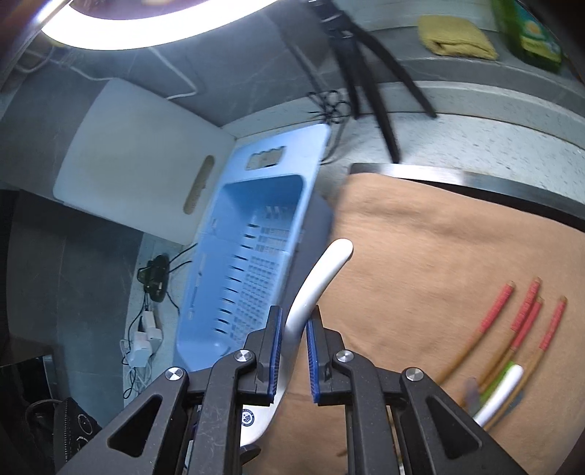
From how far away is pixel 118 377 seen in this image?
560 millimetres

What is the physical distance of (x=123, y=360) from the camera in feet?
1.850

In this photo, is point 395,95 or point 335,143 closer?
point 395,95

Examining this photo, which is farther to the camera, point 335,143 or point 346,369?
point 335,143

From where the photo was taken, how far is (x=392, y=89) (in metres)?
0.213

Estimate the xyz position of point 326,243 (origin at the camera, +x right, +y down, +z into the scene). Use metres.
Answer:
(0.034, -0.010, 0.234)

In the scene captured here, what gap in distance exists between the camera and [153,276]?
0.540 meters

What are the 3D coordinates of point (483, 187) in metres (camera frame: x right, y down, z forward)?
(0.200, -0.069, 0.168)

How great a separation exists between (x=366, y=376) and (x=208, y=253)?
300 mm

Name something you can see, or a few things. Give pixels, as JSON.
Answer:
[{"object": "yellow rag", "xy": [457, 37]}]

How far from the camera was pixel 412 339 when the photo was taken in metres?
0.155

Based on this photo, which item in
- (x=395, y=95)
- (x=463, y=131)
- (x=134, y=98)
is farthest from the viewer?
(x=134, y=98)

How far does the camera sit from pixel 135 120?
1.039 ft

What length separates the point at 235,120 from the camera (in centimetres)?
41.9

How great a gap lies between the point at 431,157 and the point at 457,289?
0.162 metres

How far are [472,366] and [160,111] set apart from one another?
24.26 inches

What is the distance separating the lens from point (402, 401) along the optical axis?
6.1 cm

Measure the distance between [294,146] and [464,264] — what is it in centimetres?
20.0
